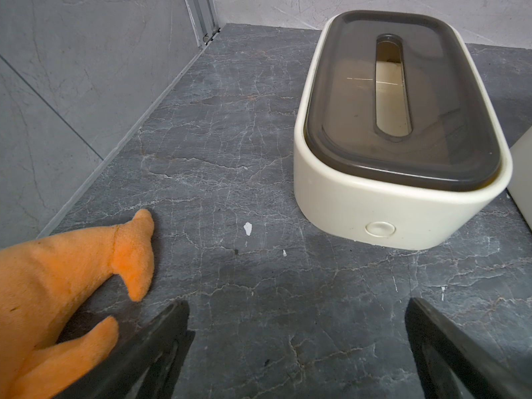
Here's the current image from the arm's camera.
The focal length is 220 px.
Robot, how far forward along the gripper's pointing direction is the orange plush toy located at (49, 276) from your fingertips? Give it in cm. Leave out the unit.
2.5
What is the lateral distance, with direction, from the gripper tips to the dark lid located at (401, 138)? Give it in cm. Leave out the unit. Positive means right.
+5.9
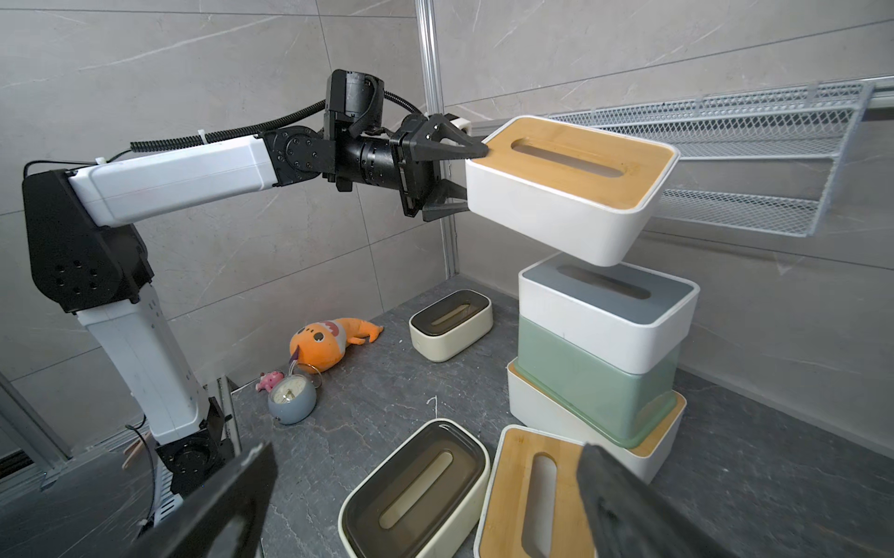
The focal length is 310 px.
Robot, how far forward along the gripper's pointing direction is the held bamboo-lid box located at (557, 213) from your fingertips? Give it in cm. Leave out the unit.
21.9
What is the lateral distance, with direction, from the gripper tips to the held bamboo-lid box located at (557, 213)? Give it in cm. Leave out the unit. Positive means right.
+11.3
